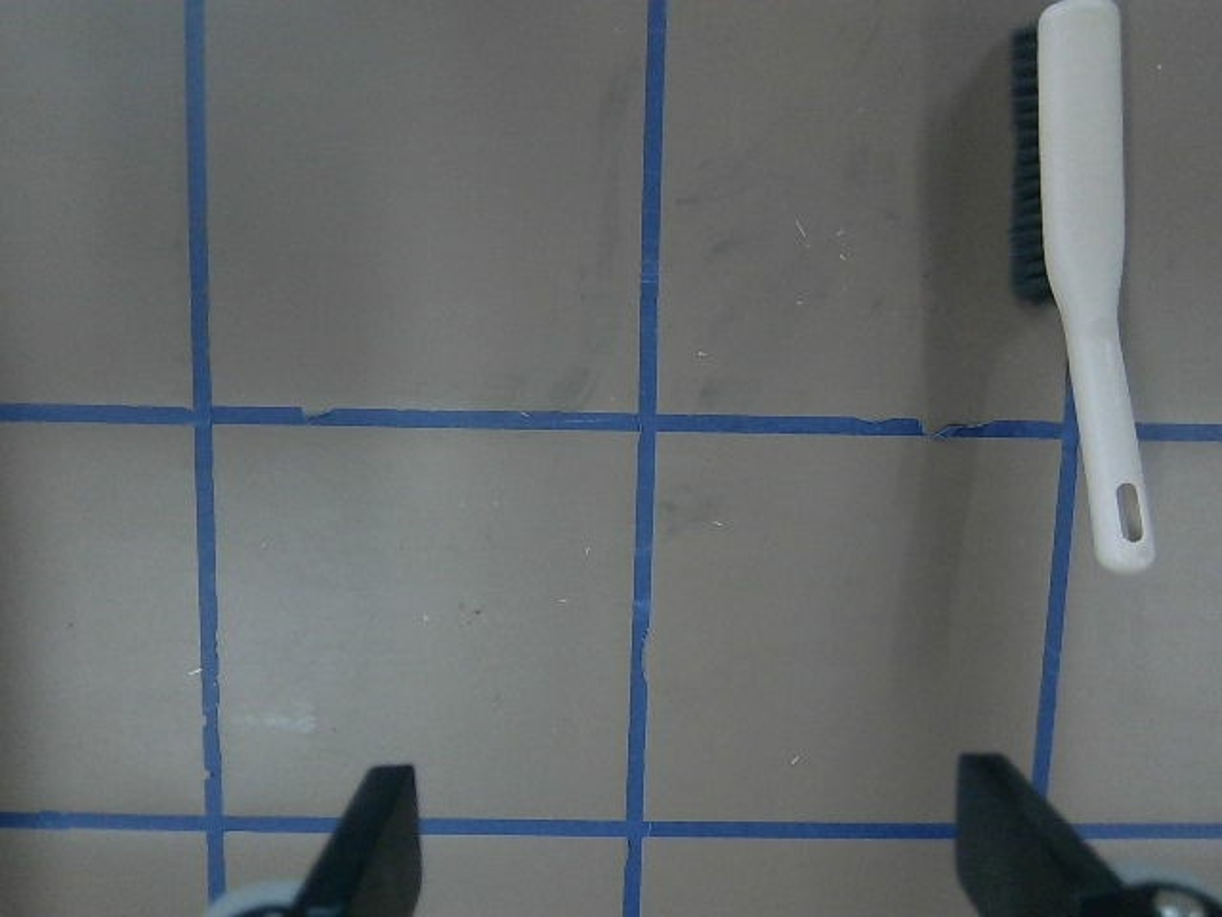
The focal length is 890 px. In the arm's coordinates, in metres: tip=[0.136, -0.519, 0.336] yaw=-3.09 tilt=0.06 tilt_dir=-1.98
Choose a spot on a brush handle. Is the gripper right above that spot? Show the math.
Brush handle: at (1121, 533)
Going straight down, the gripper lands at: (627, 533)
Offset right in the picture ~ 0.226 m
Offset up in the picture ~ 0.005 m
Picture right, in the arm's axes = (cos(yaw), sin(yaw)) = (cos(-3.09), sin(-3.09)) = (-0.999, -0.052)
Picture up, in the arm's axes = (-sin(yaw), cos(yaw)) = (0.052, -0.999)
Move = offset right * picture right + offset up * picture up = 0.226 * (-0.999, -0.052) + 0.005 * (0.052, -0.999) = (-0.226, -0.017) m
Target = tip + move = (0.136, -0.519) + (-0.226, -0.017) = (-0.090, -0.536) m
Length of the move = sqrt((-0.226)**2 + (-0.017)**2) = 0.227 m
Lined up (within 0.02 m)? 0.227 >= 0.02, so no
